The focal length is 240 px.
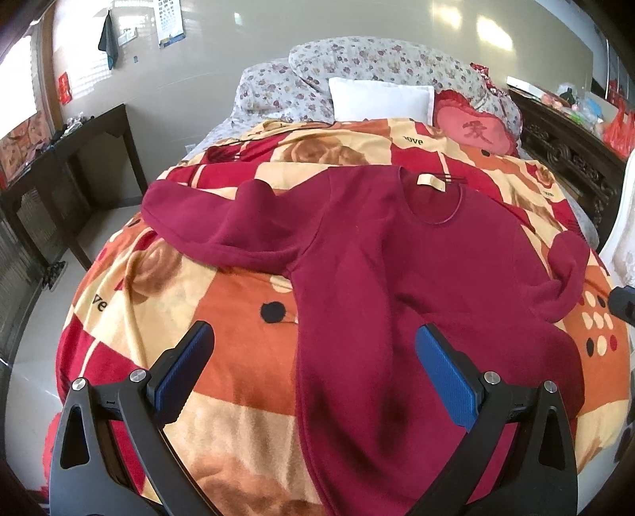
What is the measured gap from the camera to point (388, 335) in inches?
8.07

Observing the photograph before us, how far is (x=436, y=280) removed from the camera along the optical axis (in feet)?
0.859

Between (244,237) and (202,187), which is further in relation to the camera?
(202,187)

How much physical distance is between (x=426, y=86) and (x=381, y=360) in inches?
39.57

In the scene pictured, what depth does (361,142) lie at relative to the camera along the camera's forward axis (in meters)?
0.480

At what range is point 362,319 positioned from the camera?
8.77 inches

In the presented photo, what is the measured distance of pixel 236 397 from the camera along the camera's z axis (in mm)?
197

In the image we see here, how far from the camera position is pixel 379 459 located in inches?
5.78

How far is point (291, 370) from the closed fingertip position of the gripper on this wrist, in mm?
115

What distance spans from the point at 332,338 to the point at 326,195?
20.8cm

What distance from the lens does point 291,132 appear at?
1.702ft

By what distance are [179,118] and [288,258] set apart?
4.775ft

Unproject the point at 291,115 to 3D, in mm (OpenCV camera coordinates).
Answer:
(-88, -561, 834)

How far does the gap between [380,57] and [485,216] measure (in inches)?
32.87

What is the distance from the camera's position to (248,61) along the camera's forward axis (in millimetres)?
923

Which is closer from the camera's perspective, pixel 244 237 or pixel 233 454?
pixel 233 454

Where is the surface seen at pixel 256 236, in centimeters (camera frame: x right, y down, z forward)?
(-7.1, -2.6, 29.2)

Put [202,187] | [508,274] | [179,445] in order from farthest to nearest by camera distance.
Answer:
1. [202,187]
2. [508,274]
3. [179,445]

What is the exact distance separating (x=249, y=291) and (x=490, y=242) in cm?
33.8

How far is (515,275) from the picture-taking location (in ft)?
0.823

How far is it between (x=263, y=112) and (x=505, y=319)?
3.373 ft

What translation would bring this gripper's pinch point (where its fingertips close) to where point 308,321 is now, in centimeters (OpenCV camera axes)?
(-0.5, 2.8, 10.6)

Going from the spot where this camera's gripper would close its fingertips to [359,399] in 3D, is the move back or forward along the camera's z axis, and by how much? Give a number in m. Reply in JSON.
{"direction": "forward", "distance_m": 0.054}

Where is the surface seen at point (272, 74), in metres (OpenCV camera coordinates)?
(-0.166, -0.752, 0.772)

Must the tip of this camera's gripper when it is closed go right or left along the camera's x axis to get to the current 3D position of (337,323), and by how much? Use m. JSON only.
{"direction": "right", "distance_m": 0.023}

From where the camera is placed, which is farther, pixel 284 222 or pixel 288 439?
pixel 284 222

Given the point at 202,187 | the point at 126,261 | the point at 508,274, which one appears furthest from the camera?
the point at 202,187
